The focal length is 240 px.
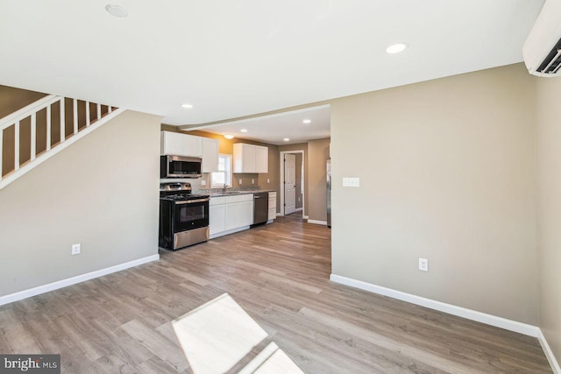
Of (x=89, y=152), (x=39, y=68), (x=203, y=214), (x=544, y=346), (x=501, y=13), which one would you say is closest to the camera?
(x=501, y=13)

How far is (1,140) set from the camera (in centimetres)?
236

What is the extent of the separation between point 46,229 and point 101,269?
808mm

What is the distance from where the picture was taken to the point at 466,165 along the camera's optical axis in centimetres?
223

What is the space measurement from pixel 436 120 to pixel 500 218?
105 cm

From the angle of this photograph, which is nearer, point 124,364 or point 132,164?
point 124,364

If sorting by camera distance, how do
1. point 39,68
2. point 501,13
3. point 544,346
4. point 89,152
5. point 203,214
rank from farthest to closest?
point 203,214
point 89,152
point 39,68
point 544,346
point 501,13

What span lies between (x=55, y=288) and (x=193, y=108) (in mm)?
2818

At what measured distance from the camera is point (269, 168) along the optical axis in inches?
298

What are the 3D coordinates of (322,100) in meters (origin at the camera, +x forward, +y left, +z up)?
(3.07, -0.54, 1.12)

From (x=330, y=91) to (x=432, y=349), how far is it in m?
2.61

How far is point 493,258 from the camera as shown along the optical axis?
2.13 m

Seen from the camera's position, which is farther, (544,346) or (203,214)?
(203,214)

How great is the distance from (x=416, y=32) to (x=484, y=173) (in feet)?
4.63

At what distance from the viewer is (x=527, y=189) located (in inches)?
78.9

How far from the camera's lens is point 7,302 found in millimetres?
2471

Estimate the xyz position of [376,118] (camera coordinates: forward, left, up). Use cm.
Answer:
(271, -109, 78)

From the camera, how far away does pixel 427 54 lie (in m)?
1.92

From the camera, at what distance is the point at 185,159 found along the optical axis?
463cm

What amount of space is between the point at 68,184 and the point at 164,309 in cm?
198

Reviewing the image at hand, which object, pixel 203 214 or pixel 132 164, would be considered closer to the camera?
pixel 132 164

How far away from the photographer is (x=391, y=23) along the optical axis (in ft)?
5.04

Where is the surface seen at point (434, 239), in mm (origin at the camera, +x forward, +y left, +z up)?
(2402, -1552, -530)
